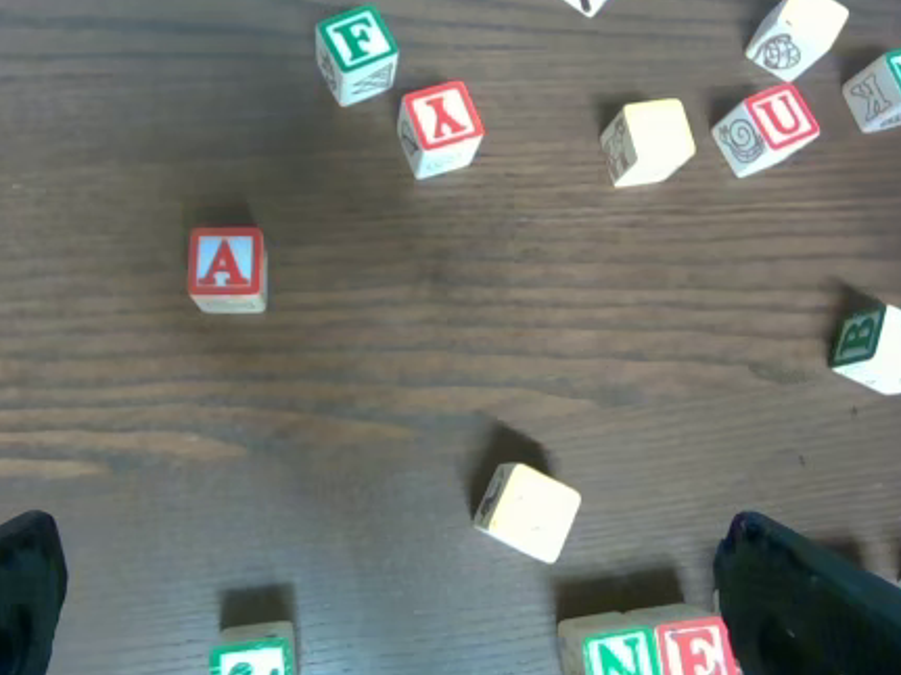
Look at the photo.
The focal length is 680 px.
1. What is the lateral distance, with direction, from the gripper tips to the block at (801, 28), in centimeters?
About 21.2 centimetres right.
2. The distance from the gripper fingertips to the green-lettered cube at (889, 345) is what, in centimeters?
30.9 centimetres from the fingertips.
3. Robot, how far forward along the gripper's axis is the block at (801, 28) from your fingertips, in centimeters?
Roughly 30.0 centimetres ahead of the tips.
4. What is the vertical displacement of the block at (801, 28) from the gripper axis in the gripper's own frame, in centimeters?
Roughly 5.2 centimetres up.
